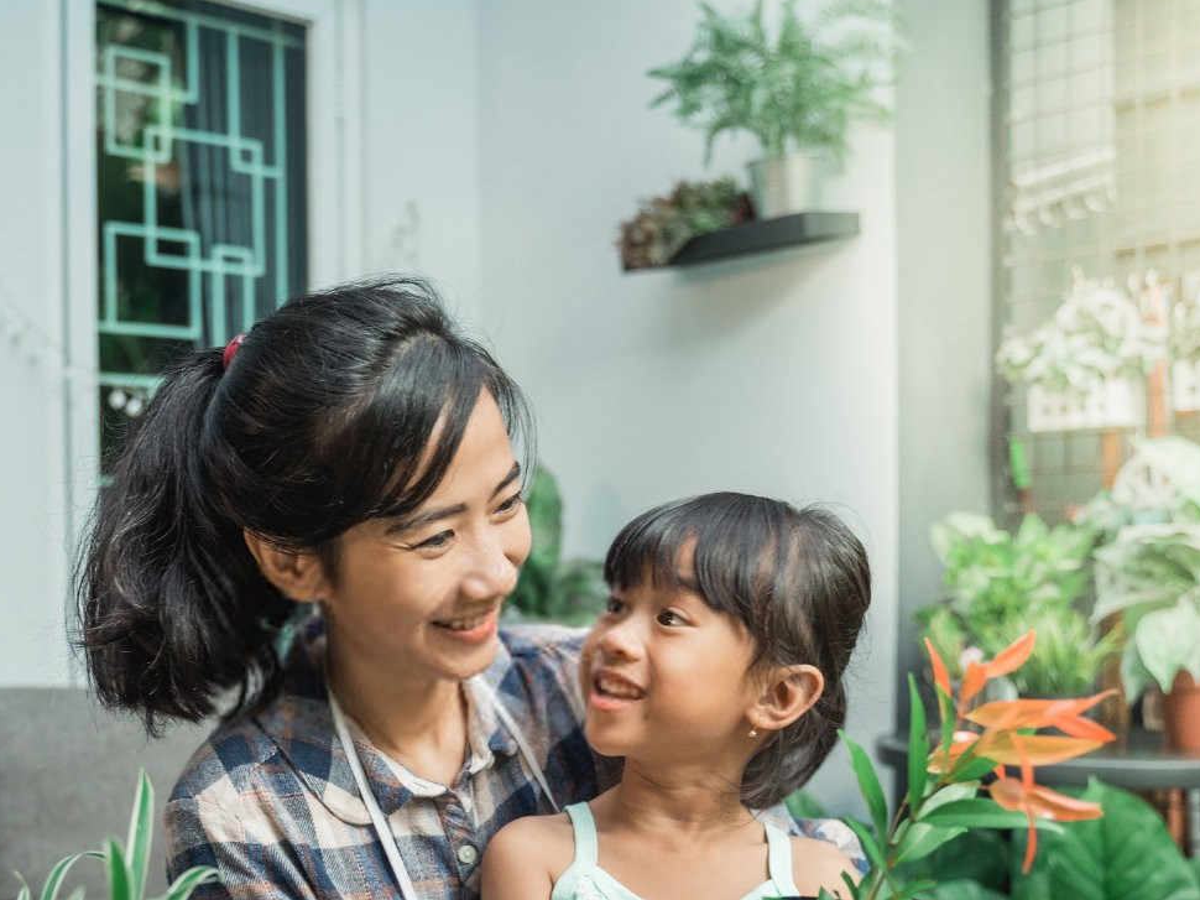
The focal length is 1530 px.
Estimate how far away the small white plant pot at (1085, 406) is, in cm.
294.7
